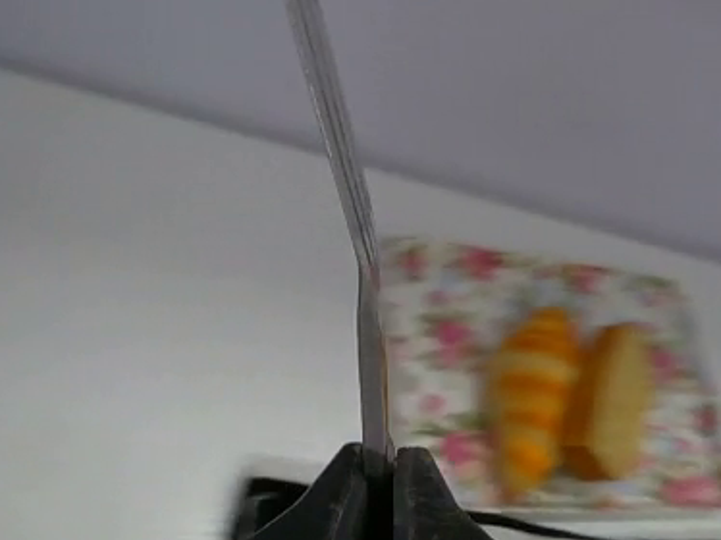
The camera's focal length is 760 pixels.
the croissant at (534, 367) width (real): 5.4 centimetres
est. distance the bread slice at (612, 398) to the floral tray at (453, 299): 14.4 centimetres
